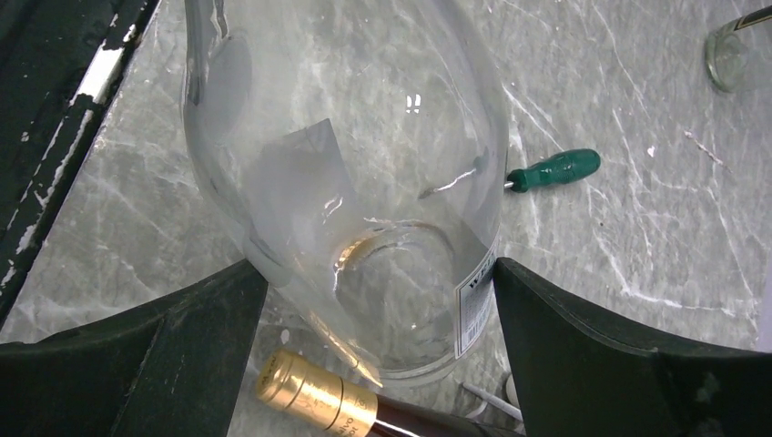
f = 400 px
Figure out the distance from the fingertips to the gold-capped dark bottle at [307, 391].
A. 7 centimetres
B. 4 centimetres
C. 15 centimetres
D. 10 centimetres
D
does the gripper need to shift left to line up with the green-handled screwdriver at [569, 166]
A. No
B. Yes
A
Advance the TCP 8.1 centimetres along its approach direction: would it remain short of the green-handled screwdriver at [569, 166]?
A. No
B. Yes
B
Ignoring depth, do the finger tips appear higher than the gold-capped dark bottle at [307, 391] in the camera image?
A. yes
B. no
A
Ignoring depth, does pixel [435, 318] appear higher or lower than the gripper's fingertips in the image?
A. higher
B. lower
B
